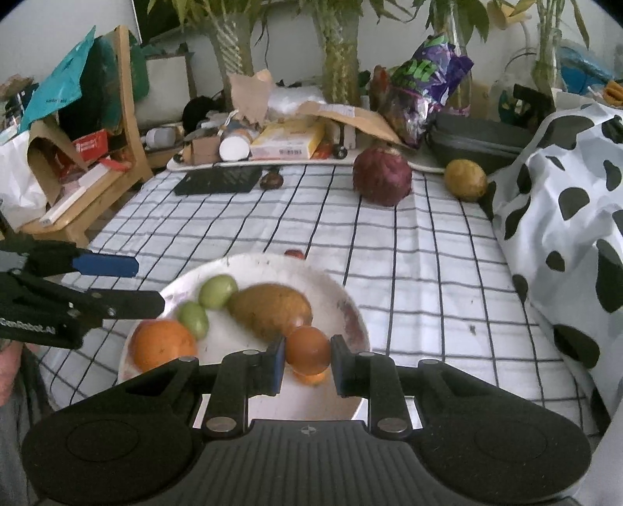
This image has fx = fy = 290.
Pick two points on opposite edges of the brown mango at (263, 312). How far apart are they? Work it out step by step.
True size ≈ 5.9 cm
Endpoints: (238, 323), (304, 295)
Size in the image = √((304 - 238)² + (323 - 295)²) = 72 px
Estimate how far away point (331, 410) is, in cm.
17.9
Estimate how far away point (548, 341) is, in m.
0.196
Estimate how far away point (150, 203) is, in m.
0.444
